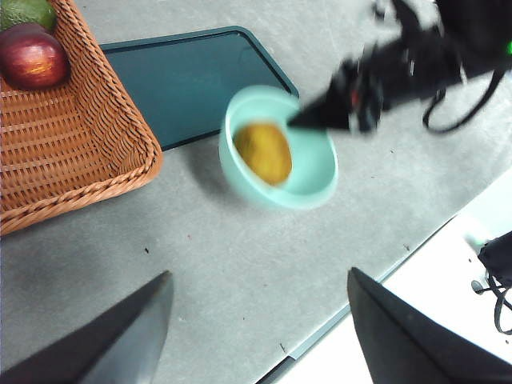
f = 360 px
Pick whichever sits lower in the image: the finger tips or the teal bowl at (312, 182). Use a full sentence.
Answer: The finger tips are lower in the image.
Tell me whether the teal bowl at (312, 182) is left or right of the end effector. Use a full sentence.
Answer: The lateral correction needed for the teal bowl is to the right.
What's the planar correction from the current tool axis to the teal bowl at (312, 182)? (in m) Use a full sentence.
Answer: It's 0.055 metres right and 0.058 metres down in the gripper's frame.
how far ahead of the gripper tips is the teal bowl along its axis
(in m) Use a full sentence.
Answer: In the gripper's forward direction, the gap from the tips to the teal bowl measures 0.274 metres.
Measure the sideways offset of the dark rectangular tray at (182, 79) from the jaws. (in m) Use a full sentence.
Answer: The lateral offset of the dark rectangular tray from the gripper fingertips is 0.104 metres left.
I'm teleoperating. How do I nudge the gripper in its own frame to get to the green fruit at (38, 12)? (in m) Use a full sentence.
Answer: In the tool frame, the green fruit at (38, 12) is offset from the fingertips by 0.227 metres left, 0.113 metres up and 0.301 metres forward.
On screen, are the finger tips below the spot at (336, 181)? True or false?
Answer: True.
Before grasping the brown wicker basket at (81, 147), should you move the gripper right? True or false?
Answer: false
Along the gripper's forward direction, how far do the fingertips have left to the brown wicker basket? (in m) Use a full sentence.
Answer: Depth-wise, along the approach, the brown wicker basket lies in front of the fingers by 0.254 metres.
